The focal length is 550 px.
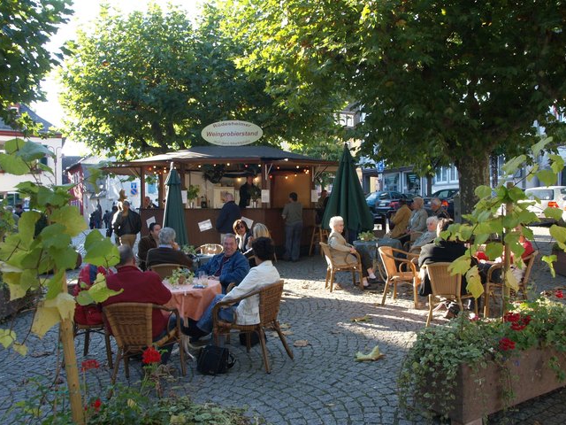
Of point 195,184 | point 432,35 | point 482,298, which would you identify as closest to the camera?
point 482,298

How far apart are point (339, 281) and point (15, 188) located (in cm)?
839

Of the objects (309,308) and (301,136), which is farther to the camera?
(301,136)

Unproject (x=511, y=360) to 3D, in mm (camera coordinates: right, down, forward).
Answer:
(1561, 1012, 3748)

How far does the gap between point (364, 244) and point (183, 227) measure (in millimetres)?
3324

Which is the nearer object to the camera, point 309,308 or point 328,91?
point 309,308

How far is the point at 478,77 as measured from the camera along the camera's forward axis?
10.6m

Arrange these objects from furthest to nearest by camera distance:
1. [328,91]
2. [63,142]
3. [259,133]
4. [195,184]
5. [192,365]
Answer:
[63,142] > [195,184] > [259,133] > [328,91] > [192,365]

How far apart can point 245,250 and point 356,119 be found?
47.0m

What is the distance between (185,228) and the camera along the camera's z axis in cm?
1023

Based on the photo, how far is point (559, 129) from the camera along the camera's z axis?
36.8 ft

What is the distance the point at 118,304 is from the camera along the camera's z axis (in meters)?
4.61

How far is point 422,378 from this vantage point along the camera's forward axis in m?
3.69

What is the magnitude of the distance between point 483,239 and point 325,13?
7.61 m

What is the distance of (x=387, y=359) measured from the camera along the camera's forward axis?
17.9 ft

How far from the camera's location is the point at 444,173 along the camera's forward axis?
45.7 metres

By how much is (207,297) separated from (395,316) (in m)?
2.81

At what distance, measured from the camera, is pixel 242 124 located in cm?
1550

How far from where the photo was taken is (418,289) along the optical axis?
7.96 m

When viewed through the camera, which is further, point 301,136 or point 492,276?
point 301,136

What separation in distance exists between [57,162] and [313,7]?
8.42 metres

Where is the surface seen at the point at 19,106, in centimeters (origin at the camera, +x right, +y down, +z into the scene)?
(-1721, -691, 3611)

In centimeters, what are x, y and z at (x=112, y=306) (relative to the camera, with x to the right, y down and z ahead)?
(-142, 78, 459)
